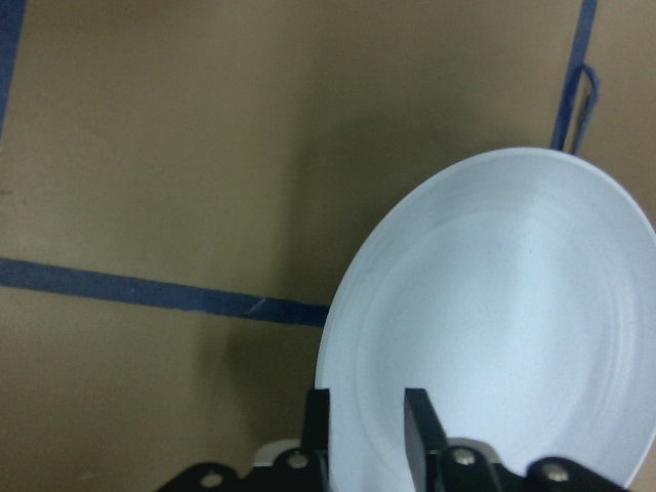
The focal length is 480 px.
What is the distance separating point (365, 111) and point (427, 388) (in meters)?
0.13

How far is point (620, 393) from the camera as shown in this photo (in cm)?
25.0

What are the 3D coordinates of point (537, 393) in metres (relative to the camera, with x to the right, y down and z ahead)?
(0.106, 0.075, 0.244)

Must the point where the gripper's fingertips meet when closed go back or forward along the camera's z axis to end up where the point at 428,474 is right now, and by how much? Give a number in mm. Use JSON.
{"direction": "back", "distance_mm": 39}

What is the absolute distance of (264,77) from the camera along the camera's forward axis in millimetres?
188

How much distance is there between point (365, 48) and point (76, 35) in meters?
0.11

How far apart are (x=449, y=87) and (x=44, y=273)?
183mm

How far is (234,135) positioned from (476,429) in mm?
179

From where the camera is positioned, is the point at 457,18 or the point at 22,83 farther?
the point at 457,18

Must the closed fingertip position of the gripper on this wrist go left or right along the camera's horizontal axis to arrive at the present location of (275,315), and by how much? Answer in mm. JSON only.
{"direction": "left", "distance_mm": 36}

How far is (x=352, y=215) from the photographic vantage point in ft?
0.68

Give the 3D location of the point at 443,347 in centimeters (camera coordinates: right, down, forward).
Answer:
(5.3, 4.7, 22.4)

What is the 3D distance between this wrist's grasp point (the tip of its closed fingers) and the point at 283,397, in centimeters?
5.6

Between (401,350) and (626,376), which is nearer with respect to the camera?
(401,350)

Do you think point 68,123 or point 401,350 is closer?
point 68,123

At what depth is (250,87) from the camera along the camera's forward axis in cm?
18.7

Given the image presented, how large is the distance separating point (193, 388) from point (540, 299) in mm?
171

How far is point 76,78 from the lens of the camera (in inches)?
6.56

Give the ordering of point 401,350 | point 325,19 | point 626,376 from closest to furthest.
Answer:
point 325,19
point 401,350
point 626,376

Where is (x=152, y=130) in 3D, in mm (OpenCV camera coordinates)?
(-66, -44, 177)

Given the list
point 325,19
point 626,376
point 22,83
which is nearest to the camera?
point 22,83

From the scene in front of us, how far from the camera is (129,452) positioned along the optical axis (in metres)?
0.19

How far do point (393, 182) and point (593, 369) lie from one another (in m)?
0.15

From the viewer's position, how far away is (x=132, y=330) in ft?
0.60

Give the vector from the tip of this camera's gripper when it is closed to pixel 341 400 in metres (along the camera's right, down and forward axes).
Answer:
(-0.008, 0.006, 0.038)

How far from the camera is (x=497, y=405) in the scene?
0.24 metres

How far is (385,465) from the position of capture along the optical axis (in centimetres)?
21.2
